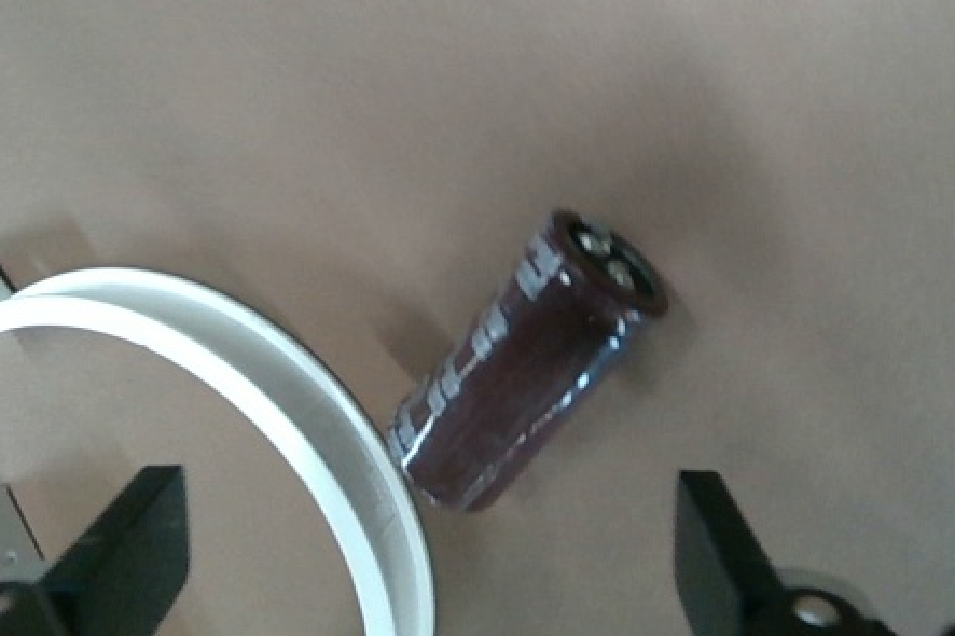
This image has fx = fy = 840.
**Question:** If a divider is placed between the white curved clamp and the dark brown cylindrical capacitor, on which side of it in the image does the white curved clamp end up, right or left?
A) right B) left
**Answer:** B

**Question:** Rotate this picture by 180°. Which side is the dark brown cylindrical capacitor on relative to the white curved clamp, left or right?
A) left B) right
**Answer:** A

